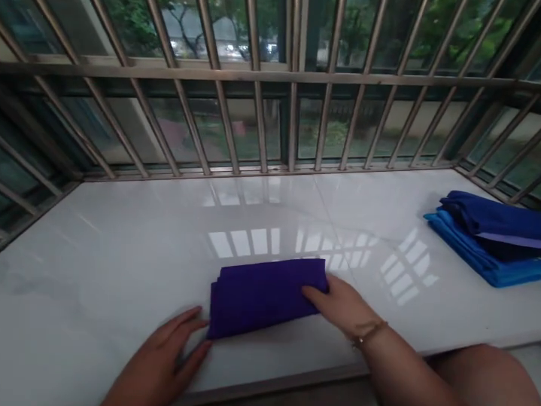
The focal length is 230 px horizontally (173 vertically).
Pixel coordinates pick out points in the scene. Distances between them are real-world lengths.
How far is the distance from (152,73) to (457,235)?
90.8 cm

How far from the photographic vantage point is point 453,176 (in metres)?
0.861

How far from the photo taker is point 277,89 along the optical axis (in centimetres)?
61.8

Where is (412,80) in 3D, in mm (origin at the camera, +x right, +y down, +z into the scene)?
(401, -462, 565)

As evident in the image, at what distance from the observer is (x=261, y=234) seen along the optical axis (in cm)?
131.8

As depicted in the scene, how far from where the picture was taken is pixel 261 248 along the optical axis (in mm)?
1434

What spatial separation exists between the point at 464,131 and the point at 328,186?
2.116ft

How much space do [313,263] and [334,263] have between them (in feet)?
2.588

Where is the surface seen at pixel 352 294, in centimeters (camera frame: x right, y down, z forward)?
(13.6, 19.6, 38.8)

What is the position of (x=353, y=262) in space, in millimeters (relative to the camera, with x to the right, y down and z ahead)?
(443, 411, 1237)

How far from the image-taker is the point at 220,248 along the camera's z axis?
1.359 meters

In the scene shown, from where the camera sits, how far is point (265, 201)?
1.077m

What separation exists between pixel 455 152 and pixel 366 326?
1008 mm

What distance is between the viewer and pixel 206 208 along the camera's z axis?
106.0 centimetres

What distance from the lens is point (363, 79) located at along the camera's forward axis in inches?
22.41

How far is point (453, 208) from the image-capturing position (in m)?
0.568
